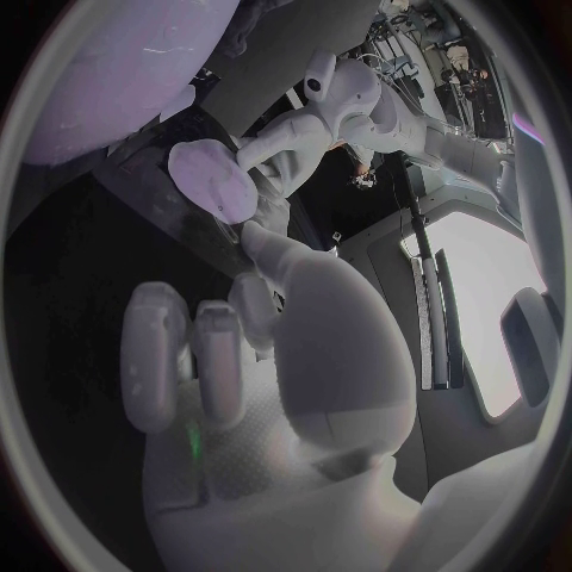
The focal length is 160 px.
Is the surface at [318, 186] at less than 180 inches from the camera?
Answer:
yes
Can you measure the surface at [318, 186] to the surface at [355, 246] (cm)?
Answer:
About 98.4 centimetres, straight-line.
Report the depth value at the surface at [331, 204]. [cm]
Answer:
Its depth is about 245.2 centimetres.
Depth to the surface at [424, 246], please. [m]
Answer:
It's 0.442 metres away.
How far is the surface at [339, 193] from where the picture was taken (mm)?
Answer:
2353 millimetres.
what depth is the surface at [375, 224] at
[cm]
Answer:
The depth is 244.2 centimetres.
